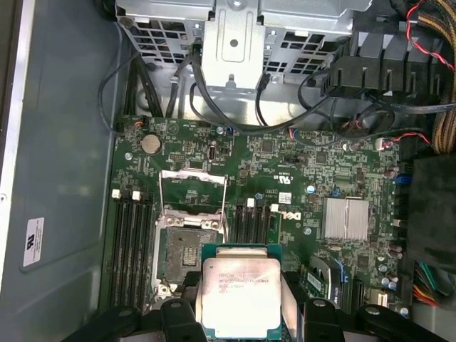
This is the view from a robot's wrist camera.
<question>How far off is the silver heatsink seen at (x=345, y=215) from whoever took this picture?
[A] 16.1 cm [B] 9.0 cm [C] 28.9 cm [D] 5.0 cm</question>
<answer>[C] 28.9 cm</answer>
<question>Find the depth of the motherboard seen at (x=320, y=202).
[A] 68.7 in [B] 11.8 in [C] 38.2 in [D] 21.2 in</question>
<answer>[B] 11.8 in</answer>
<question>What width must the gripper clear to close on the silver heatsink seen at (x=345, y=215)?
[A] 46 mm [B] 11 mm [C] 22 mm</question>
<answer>[A] 46 mm</answer>
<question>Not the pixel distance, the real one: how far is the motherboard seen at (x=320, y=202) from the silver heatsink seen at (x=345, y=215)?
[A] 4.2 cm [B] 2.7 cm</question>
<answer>[B] 2.7 cm</answer>
